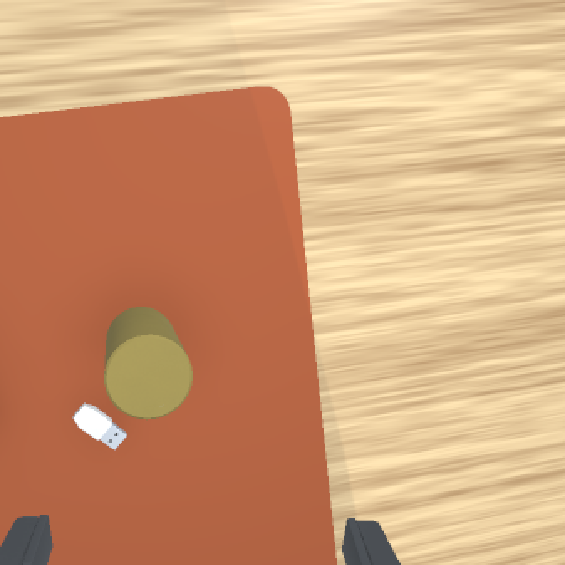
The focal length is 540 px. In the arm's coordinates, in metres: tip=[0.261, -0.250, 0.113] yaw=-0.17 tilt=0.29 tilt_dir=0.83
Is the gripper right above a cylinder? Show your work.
Cylinder: at (145, 364)
Going straight down, the gripper lands at: (158, 382)
Gap right in the image ≈ -0.007 m
Gap up in the image ≈ 0.009 m
Image right, in the arm's axes = (cos(yaw), sin(yaw)) = (cos(-0.17), sin(-0.17)) = (0.986, -0.169)
Image up, in the arm's axes = (-sin(yaw), cos(yaw)) = (0.169, 0.986)
Move = gap right * image right + gap up * image up = -0.007 * (0.986, -0.169) + 0.009 * (0.169, 0.986) = (-0.005, 0.010) m
New position = tip + move = (0.261, -0.250) + (-0.005, 0.010) = (0.256, -0.240) m
Distance to move = sqrt((-0.005)^2 + 0.010^2) = 0.011 m
Lined up (within 0.02 m)? 0.011 < 0.02, so yes
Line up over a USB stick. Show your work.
USB stick: at (99, 426)
Going straight down, the gripper lands at: (158, 382)
Gap right in the image ≈ -0.029 m
Gap up in the image ≈ -0.048 m
Image right, in the arm's axes = (cos(yaw), sin(yaw)) = (cos(-0.17), sin(-0.17)) = (0.986, -0.169)
Image up, in the arm's axes = (-sin(yaw), cos(yaw)) = (0.169, 0.986)
Move = gap right * image right + gap up * image up = -0.029 * (0.986, -0.169) + (-0.048) * (0.169, 0.986) = (-0.037, -0.042) m
New position = tip + move = (0.261, -0.250) + (-0.037, -0.042) = (0.224, -0.292) m
Distance to move = sqrt((-0.037)^2 + (-0.042)^2) = 0.056 m
Lined up to begin with (within 0.02 m)? 0.056 >= 0.02, so no
